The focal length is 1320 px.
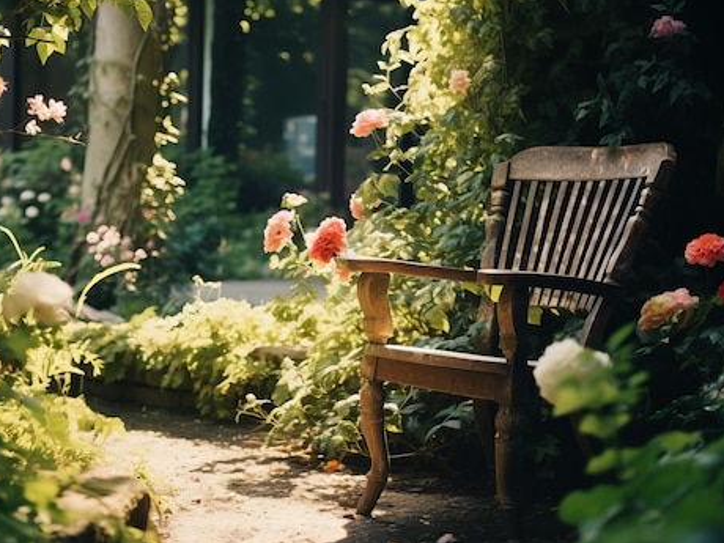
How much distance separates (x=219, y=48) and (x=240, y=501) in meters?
8.73

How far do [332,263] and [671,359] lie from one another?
1.35m

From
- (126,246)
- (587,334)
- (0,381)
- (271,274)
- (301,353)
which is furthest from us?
(271,274)

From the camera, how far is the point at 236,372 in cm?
511

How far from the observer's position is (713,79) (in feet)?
14.4

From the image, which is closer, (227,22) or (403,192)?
(403,192)

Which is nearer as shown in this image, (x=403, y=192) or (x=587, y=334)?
(x=587, y=334)

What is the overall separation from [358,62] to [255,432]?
13673mm

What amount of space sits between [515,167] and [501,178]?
0.06 meters

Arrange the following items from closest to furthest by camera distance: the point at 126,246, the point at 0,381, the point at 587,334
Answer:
the point at 0,381, the point at 587,334, the point at 126,246

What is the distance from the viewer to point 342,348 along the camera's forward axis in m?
4.72

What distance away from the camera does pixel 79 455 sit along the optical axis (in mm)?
3355

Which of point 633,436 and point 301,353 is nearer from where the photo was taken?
point 633,436

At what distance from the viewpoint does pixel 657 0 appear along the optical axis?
4354 millimetres

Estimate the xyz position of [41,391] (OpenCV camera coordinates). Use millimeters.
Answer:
(-847, 316, 3455)

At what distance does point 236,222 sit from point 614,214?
314 inches

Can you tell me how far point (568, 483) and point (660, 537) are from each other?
2818mm

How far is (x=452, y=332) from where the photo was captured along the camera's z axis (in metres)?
4.39

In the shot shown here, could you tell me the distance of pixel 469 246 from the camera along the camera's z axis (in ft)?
14.5

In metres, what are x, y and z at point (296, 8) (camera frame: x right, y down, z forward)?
(-0.76, -3.07, 15.35)

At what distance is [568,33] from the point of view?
4380 millimetres

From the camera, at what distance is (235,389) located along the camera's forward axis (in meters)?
5.24

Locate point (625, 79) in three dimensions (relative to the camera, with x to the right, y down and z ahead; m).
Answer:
(0.84, -0.61, 4.22)
